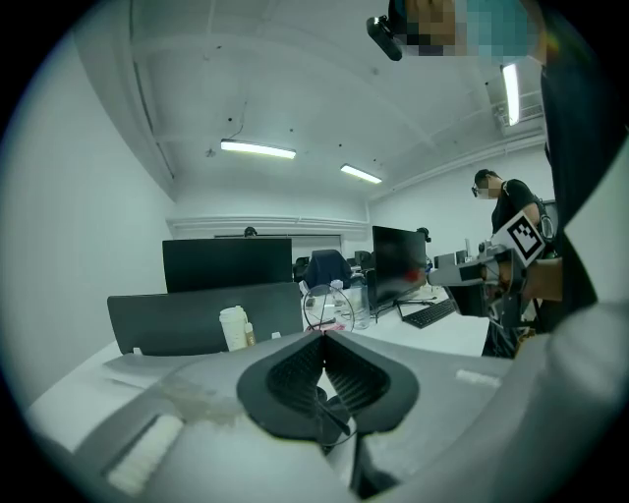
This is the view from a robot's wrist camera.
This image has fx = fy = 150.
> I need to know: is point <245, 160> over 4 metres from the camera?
No
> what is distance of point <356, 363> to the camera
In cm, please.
It's 7.0 centimetres away.
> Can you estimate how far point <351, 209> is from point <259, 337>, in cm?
About 407.7 centimetres, straight-line.
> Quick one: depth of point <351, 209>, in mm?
The camera is 4077 millimetres from point <351, 209>.
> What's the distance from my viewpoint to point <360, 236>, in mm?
The depth is 4320 millimetres.
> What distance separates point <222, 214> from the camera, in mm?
Its depth is about 2576 millimetres.
